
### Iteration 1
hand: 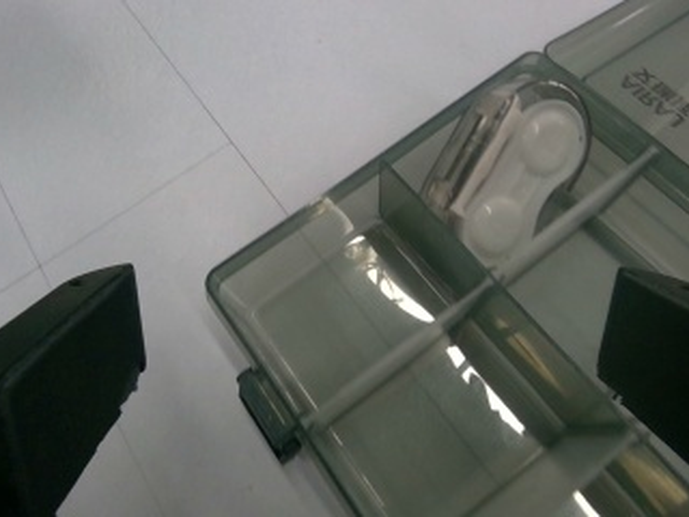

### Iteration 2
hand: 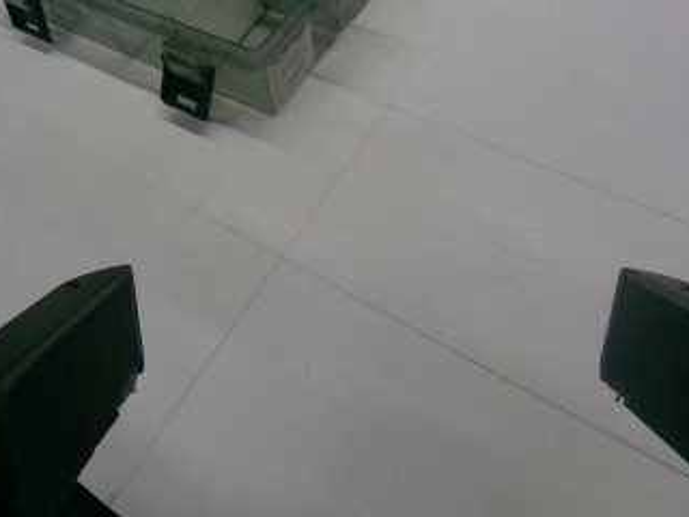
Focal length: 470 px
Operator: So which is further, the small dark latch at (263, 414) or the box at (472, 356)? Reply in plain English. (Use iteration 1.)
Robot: The box, I'd say.
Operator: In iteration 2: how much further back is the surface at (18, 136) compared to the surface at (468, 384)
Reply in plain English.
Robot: Depth difference is 0.060 meters.
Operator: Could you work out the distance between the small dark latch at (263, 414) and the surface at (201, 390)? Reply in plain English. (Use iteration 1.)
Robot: They're about 0.042 meters apart.
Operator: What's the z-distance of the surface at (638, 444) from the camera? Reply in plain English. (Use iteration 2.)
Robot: The camera is 0.161 meters from the surface at (638, 444).
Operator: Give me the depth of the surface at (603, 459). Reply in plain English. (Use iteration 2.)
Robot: Around 0.159 meters.
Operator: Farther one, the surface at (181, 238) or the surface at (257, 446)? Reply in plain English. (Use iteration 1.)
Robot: That's the surface at (181, 238).
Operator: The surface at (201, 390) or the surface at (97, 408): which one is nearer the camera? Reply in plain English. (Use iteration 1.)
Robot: The surface at (97, 408), by the look of it.
